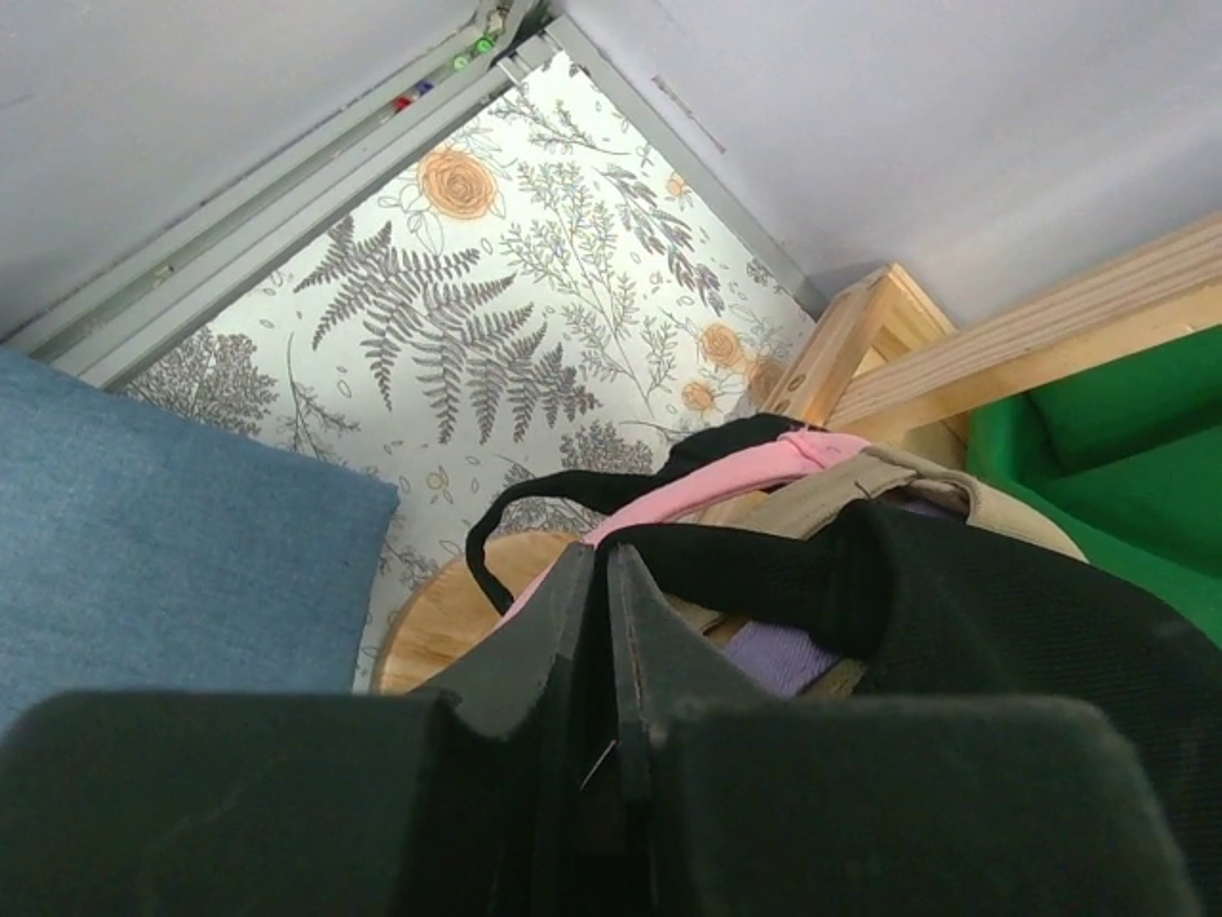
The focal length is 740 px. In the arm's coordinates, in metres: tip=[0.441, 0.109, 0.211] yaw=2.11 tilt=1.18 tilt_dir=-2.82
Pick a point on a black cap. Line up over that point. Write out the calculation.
Black cap: at (955, 612)
Going straight down, the gripper lands at: (390, 612)
Gap right in the picture ~ 0.053 m
Gap up in the picture ~ -0.011 m
Picture right, in the arm's axes = (cos(yaw), sin(yaw)) = (cos(2.11), sin(2.11)) = (-0.513, 0.858)
Picture up, in the arm's axes = (-sin(yaw), cos(yaw)) = (-0.858, -0.513)
Move = gap right * picture right + gap up * picture up = 0.053 * (-0.513, 0.858) + (-0.011) * (-0.858, -0.513) = (-0.018, 0.051) m
Goal = tip + move = (0.441, 0.109) + (-0.018, 0.051) = (0.423, 0.160) m
Distance to move = sqrt((-0.018)**2 + 0.051**2) = 0.054 m
Lined up to begin with (within 0.02 m)? 0.054 >= 0.02, so no
